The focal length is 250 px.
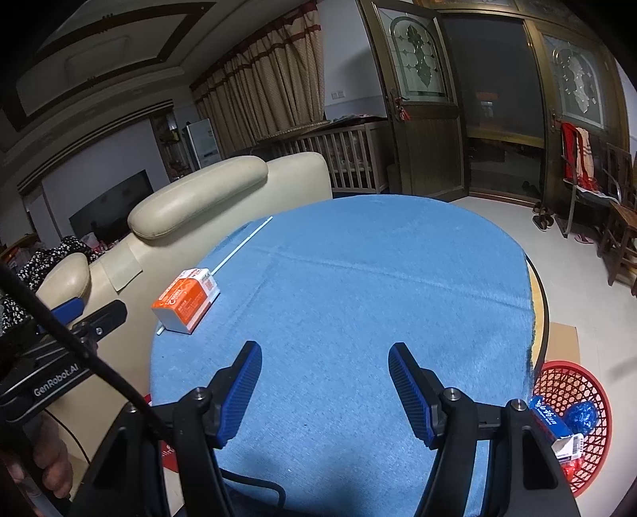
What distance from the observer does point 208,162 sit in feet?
11.84

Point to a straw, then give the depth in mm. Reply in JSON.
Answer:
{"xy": [245, 241], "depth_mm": 739}

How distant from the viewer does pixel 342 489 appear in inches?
7.16

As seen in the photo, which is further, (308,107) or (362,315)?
(308,107)

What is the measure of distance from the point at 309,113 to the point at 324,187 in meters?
2.27

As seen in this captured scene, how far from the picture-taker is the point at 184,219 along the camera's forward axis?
0.64 metres

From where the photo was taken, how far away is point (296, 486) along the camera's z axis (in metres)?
0.19

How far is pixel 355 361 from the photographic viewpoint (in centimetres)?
31.6

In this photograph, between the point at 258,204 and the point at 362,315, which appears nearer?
the point at 362,315

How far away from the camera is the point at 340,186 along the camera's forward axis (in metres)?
2.36

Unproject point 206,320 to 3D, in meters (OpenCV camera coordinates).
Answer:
(-0.241, 0.086, 0.466)

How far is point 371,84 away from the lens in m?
2.02

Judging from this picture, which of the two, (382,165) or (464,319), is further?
(382,165)

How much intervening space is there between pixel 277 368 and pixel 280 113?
3443 millimetres

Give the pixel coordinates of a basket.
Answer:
[573, 418]

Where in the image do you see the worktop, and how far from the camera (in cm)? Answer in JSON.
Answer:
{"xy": [358, 302], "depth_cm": 40.8}

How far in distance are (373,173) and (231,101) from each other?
2786 mm

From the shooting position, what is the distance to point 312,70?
2147 millimetres

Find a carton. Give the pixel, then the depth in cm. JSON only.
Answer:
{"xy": [186, 304], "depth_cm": 43.7}

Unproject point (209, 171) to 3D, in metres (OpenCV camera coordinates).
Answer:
(-0.376, -0.359, 0.696)

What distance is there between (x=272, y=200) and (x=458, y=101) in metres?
2.13
